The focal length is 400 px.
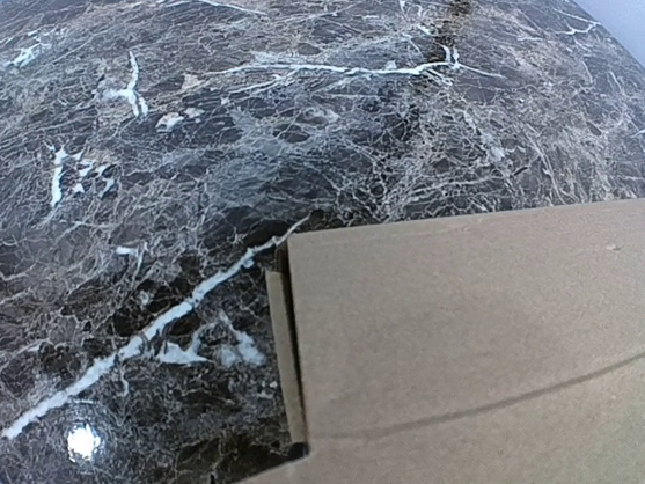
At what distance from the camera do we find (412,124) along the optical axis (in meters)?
0.23

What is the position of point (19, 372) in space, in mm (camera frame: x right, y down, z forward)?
(-133, 57, 132)

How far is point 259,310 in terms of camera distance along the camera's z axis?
16.6cm

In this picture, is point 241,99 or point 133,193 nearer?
point 133,193

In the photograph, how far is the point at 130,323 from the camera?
0.502ft

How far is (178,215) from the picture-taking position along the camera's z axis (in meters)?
0.18

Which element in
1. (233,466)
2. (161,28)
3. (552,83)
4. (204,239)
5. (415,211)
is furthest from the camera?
(552,83)

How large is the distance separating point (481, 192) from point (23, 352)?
251 mm

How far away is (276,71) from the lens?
23.9 cm

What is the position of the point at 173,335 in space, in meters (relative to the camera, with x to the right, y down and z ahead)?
(-0.062, 0.039, 0.154)

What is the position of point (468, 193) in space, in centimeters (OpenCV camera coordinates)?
(8.3, -2.7, 21.5)

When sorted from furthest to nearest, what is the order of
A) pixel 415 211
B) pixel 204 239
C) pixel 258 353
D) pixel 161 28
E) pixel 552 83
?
pixel 552 83, pixel 161 28, pixel 415 211, pixel 204 239, pixel 258 353

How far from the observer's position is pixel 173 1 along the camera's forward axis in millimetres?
269

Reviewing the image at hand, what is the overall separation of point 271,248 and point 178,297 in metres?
0.05

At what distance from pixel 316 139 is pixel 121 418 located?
17.0cm

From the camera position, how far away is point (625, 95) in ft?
1.09

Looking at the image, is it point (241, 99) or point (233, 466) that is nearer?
point (233, 466)

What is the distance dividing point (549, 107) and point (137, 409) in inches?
13.62

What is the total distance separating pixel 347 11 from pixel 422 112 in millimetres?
126

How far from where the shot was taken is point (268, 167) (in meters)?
0.20

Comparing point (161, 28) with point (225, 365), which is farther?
point (161, 28)

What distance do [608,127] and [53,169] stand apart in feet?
1.40

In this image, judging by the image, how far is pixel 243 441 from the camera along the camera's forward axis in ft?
0.46
